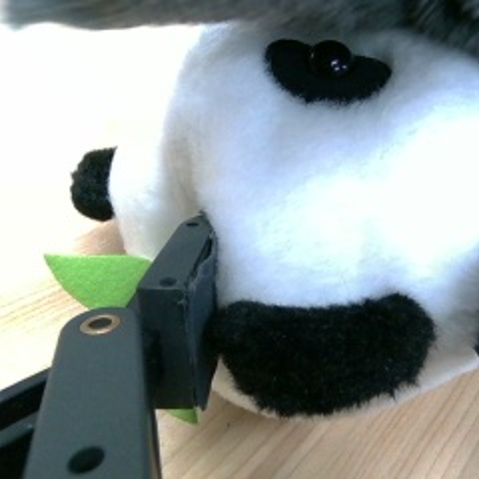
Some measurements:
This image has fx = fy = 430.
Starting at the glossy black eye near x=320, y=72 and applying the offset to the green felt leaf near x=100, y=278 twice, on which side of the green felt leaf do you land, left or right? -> left
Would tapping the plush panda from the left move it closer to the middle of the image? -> no
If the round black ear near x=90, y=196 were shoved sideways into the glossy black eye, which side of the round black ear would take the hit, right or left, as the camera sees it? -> right
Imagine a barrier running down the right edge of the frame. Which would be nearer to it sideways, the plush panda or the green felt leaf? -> the plush panda
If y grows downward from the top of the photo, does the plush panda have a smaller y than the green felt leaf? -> yes
